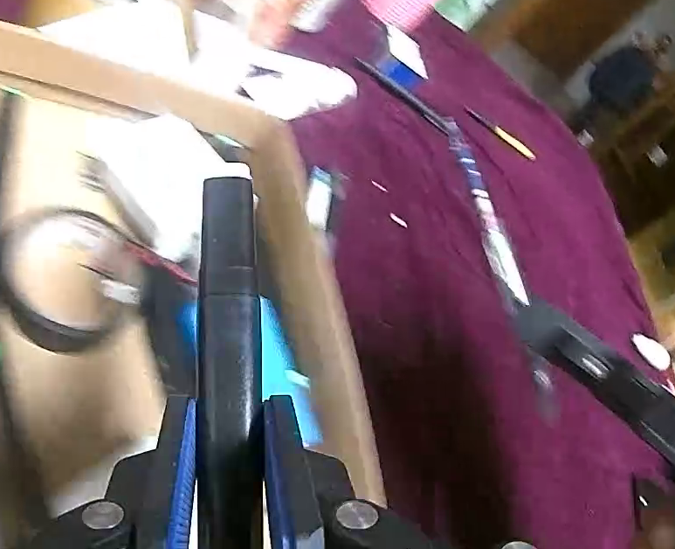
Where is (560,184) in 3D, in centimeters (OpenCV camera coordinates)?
(32.2, -12.5, 71.6)

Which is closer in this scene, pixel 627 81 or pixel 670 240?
pixel 670 240

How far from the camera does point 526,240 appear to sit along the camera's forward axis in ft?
1.756

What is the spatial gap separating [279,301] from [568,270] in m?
0.436

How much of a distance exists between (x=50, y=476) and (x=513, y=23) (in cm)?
152.7

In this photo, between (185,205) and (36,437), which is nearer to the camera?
(36,437)

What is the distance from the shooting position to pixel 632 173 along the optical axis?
3328 millimetres

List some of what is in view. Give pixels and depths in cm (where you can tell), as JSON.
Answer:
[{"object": "thick black marker", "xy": [227, 364], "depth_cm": 11.6}, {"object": "patterned pen", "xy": [484, 204]}]

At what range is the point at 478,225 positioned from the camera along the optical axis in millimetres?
480

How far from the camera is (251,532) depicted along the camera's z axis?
0.343 ft

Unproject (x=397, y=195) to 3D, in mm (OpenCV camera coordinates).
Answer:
(48, -61, 416)

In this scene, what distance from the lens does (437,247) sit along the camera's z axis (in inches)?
16.26

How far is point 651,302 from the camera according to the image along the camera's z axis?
209.3 cm

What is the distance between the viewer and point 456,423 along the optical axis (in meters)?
0.327

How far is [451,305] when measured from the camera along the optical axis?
38.7cm

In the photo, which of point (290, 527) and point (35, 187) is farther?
point (35, 187)

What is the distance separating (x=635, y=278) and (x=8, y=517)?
847 mm

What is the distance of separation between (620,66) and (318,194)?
344.5 centimetres
